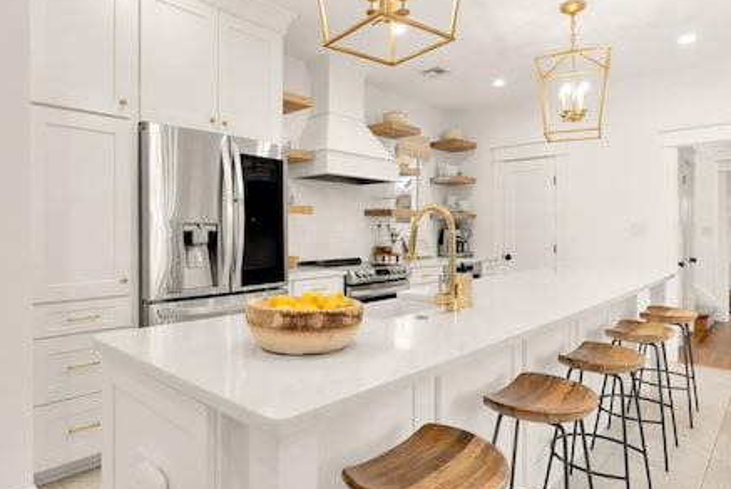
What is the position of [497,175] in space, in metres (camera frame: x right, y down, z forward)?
(1.58, -0.83, 5.68)

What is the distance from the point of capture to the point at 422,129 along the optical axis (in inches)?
220

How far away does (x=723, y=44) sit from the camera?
12.5 feet

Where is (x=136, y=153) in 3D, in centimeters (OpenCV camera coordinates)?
(-122, -49, 256)

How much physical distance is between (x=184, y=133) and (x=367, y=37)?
1.82 m

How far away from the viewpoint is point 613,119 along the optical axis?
4.80 meters

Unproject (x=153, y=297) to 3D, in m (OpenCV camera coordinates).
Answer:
(-1.13, 0.28, 2.56)

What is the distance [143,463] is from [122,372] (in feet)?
0.81

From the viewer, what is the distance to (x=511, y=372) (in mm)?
1904

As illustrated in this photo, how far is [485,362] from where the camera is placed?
1.75m

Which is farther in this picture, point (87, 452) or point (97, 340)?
point (87, 452)

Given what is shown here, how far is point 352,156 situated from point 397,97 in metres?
1.57

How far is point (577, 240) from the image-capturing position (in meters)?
5.09

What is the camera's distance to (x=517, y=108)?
5.47m

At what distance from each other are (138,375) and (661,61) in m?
4.75

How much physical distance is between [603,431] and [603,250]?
2.50 m

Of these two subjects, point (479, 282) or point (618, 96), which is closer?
point (479, 282)

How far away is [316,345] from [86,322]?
5.75ft

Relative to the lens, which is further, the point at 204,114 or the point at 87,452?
the point at 204,114

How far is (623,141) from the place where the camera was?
4753 millimetres

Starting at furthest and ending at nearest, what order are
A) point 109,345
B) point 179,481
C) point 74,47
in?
point 74,47
point 109,345
point 179,481

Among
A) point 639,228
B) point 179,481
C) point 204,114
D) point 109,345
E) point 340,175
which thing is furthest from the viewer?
point 639,228

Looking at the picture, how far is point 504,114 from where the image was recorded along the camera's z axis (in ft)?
18.3
